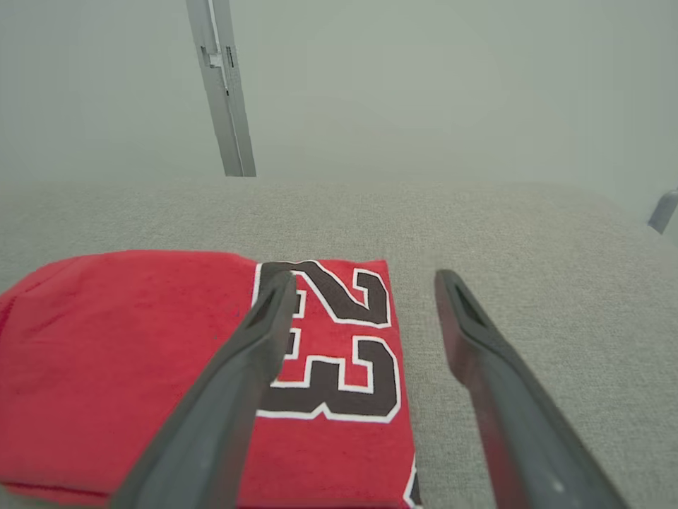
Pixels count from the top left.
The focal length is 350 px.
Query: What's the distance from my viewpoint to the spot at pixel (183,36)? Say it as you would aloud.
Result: sixty-six centimetres
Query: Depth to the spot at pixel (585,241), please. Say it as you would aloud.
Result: thirty-three centimetres
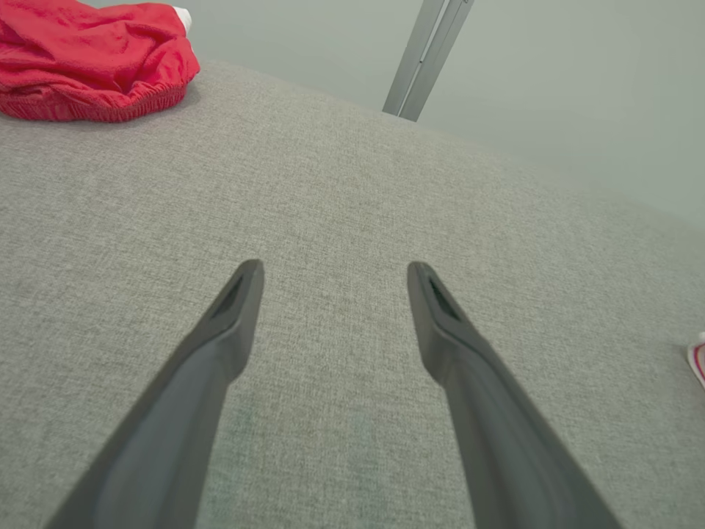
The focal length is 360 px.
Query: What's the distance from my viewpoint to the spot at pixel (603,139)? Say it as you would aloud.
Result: seventy-two centimetres
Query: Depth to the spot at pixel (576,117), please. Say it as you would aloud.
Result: sixty-nine centimetres
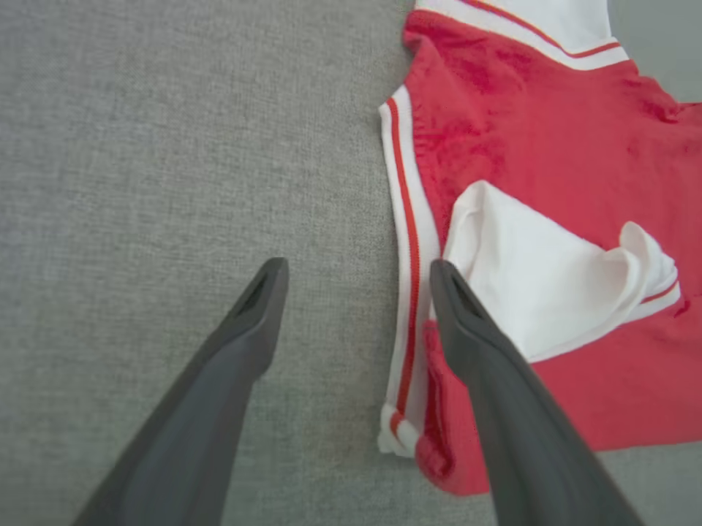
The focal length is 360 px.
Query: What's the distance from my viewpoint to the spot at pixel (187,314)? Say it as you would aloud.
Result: eleven centimetres
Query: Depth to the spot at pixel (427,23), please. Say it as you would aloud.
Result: seventeen centimetres
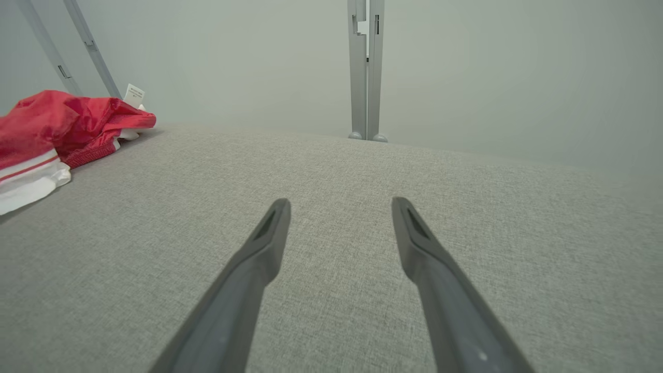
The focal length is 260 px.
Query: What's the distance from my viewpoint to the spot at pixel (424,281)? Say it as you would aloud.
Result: eight centimetres
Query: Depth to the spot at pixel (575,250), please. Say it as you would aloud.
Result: seventeen centimetres
